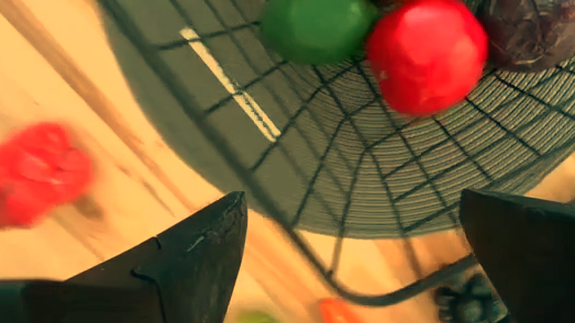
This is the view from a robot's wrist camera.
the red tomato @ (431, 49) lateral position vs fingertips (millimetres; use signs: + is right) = 46
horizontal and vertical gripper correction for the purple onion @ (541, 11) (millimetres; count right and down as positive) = (105, -56)
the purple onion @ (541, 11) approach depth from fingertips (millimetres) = 103
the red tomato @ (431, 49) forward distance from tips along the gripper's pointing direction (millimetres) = 92
